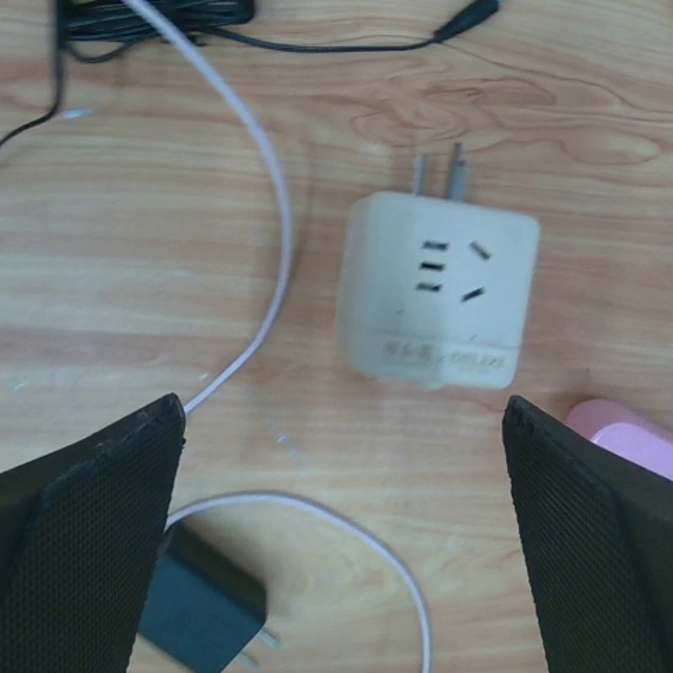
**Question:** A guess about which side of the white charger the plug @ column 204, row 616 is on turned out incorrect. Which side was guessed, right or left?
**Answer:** right

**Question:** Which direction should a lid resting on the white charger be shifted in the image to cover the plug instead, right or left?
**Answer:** left

